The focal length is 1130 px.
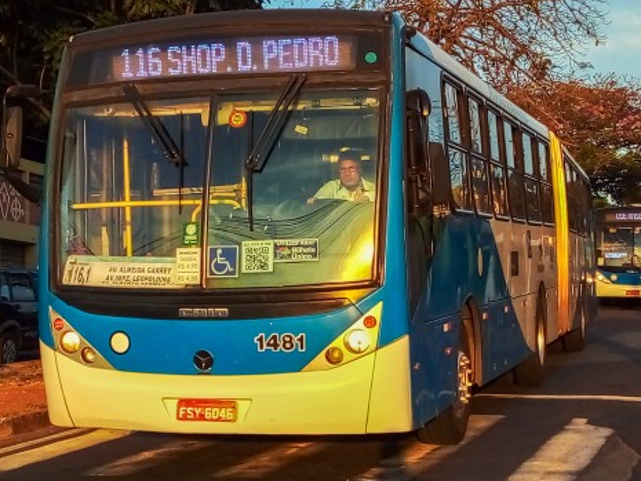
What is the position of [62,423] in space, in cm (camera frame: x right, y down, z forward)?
(-179, 127, 784)

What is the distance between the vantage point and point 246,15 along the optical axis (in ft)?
26.5

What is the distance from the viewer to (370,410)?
23.9ft

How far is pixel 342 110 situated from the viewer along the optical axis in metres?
7.65

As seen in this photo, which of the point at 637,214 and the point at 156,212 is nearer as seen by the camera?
the point at 156,212

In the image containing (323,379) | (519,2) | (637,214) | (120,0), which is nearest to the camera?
(323,379)

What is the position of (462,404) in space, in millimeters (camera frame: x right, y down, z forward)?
(1163, 1344, 9264)

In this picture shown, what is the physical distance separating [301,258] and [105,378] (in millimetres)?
1578

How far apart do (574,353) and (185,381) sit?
12.1 m

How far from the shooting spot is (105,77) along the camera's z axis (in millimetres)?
8081

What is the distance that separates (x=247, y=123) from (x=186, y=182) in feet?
1.89

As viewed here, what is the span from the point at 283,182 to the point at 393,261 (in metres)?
0.90

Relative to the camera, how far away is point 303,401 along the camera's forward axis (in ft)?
24.0

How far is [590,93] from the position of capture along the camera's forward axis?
2504 cm

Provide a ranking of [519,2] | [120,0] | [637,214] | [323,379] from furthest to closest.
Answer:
1. [637,214]
2. [519,2]
3. [120,0]
4. [323,379]

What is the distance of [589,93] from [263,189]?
1869cm

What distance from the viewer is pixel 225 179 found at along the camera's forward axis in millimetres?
7562

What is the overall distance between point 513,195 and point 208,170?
542cm

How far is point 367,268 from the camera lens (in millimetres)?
7374

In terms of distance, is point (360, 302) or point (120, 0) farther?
point (120, 0)

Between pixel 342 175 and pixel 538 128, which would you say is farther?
pixel 538 128

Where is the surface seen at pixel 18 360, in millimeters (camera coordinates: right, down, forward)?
(-4946, 1964, 18500)

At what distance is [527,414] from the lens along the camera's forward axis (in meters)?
11.4
